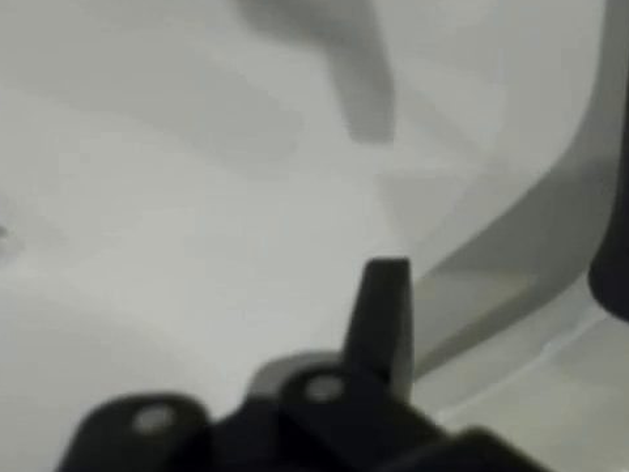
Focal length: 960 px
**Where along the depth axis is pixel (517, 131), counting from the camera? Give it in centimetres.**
16.9

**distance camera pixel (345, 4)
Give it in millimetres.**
154

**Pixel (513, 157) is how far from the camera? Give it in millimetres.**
175

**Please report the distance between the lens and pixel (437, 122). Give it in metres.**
0.171

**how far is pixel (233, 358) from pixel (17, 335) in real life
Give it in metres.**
0.051

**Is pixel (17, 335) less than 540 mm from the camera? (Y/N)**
Y.

